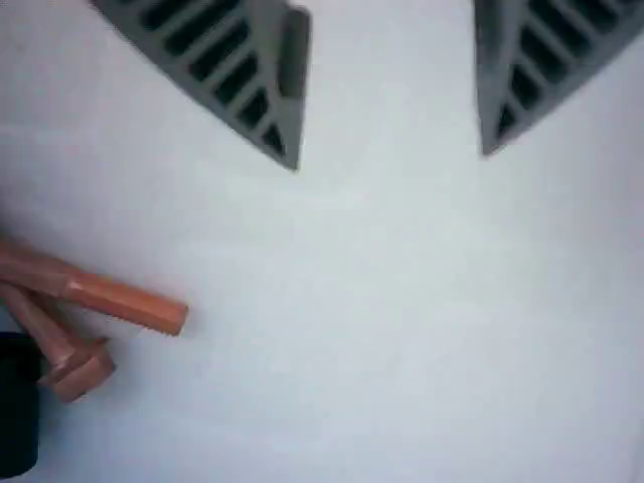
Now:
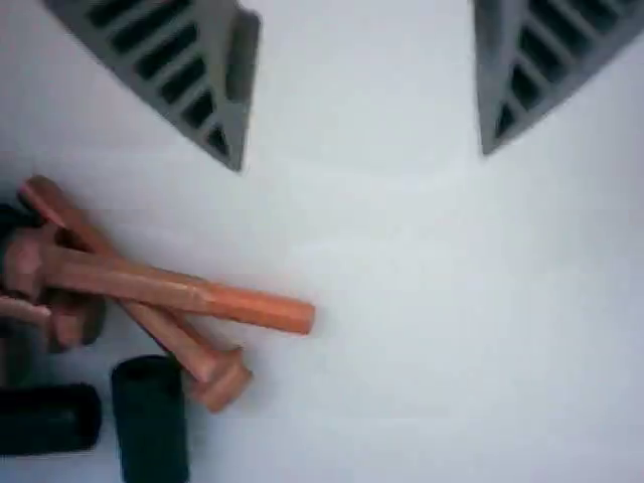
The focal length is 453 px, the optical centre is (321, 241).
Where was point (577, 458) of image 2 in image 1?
out of view
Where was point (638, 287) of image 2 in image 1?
out of view
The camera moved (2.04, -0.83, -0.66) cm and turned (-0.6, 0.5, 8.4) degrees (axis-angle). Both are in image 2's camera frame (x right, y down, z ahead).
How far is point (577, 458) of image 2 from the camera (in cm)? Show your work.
Same point in image 1: out of view, so can't triangulate
Estimated depth ≈ 23.8 cm
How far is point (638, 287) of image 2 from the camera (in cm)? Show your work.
Same point in image 1: out of view, so can't triangulate
Estimated depth ≈ 26.3 cm
